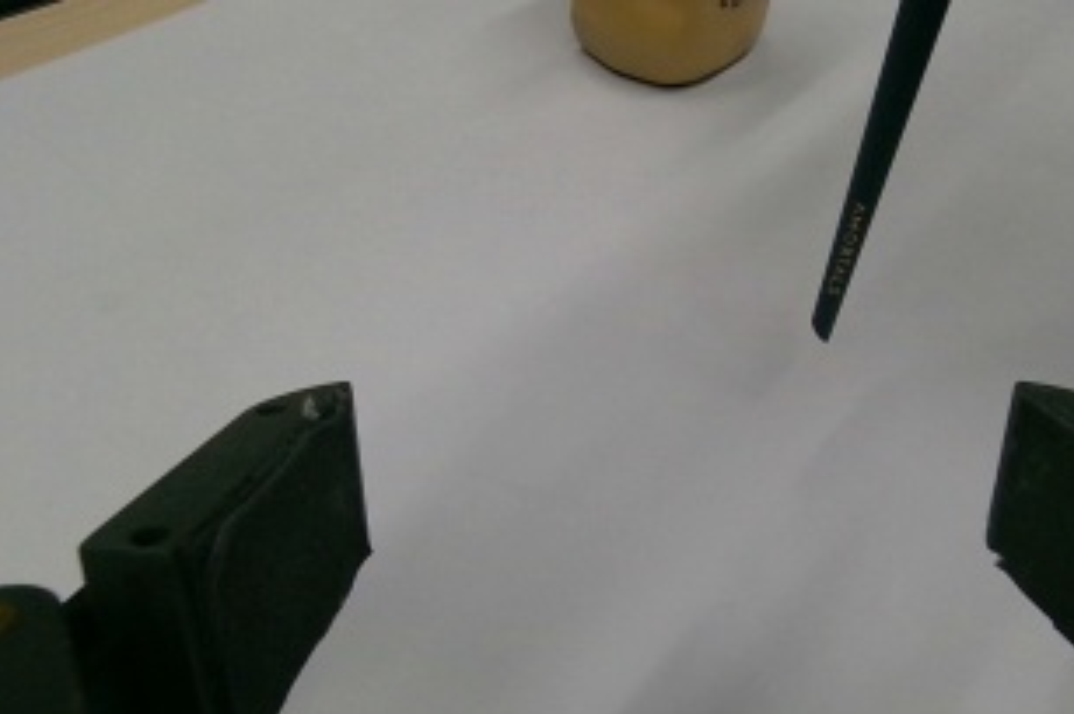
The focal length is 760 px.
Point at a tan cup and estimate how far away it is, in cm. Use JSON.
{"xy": [666, 43], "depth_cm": 28.1}
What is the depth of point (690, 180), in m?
0.263
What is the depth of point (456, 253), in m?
0.235
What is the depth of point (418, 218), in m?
0.245
